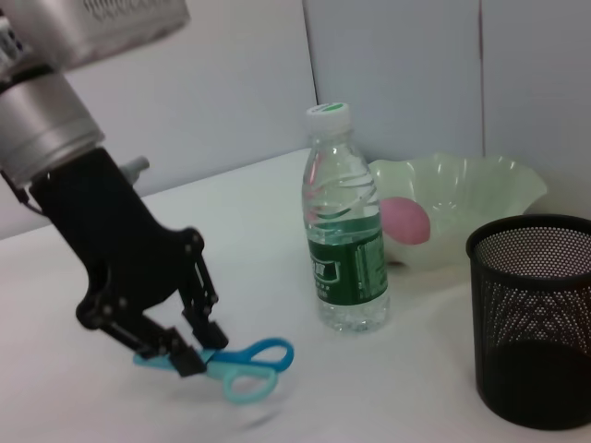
Prompt: Reading the image from its left edge, does the scissors come later than the bottle at (339,193)?
Response: no

Prompt: Which is horizontally closer to the left edge of the image, the bottle at (339,193) or the scissors?
Response: the scissors

Prompt: Pulling the pale green fruit plate at (464,194) to centre it in the picture: is the leading edge its left or right side?
Response: left

